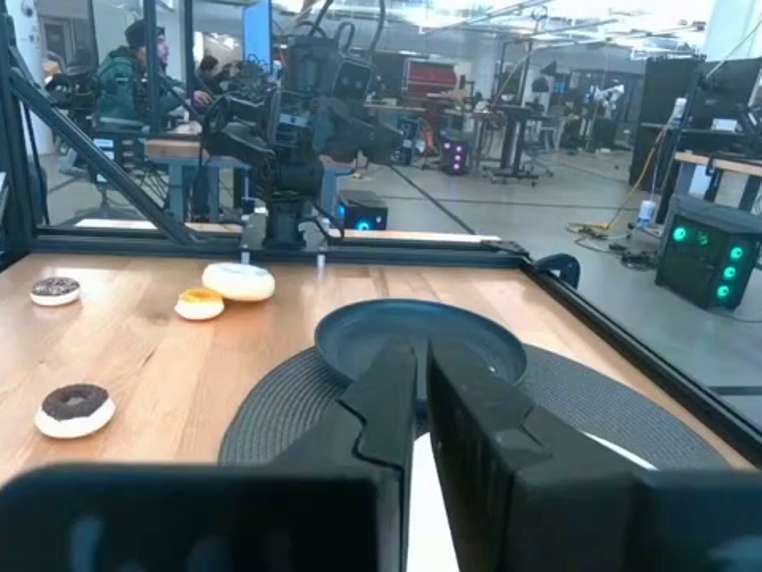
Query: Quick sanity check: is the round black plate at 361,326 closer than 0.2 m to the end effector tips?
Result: No.
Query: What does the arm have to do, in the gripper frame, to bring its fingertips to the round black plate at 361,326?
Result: 0.013 m left, 0.161 m down, 0.372 m forward.
